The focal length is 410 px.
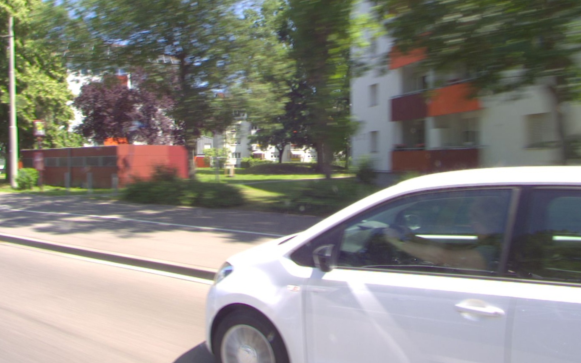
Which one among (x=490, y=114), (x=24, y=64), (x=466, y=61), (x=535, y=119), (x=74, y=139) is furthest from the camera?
(x=74, y=139)

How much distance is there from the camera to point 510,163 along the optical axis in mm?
15985

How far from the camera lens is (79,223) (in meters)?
9.35

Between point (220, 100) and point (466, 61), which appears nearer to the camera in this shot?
point (466, 61)

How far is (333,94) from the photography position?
10.1 meters

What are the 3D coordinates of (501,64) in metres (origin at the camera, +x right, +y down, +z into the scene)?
(4.18, -2.24, 8.26)

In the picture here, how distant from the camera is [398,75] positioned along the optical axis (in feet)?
72.0

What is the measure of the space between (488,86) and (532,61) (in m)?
0.81

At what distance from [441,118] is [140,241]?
16.0 metres

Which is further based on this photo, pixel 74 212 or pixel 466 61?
pixel 74 212

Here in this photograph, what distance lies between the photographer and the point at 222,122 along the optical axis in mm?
16982

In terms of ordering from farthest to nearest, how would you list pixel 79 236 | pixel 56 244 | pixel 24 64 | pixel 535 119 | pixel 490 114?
1. pixel 24 64
2. pixel 490 114
3. pixel 535 119
4. pixel 79 236
5. pixel 56 244

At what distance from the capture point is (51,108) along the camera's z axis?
2845 cm

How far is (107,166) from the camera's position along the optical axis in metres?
21.5

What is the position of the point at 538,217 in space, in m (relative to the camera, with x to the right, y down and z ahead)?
(1.24, 0.17, 2.13)

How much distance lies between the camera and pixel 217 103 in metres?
16.5

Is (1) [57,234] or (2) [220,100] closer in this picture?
(1) [57,234]

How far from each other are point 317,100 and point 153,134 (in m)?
26.9

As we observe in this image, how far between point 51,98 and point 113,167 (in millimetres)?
11486

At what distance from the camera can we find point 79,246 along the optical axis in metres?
7.12

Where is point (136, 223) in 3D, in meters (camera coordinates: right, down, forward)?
(-3.59, 0.93, 9.50)

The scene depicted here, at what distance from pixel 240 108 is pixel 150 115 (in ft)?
75.2

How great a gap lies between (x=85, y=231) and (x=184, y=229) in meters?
2.05
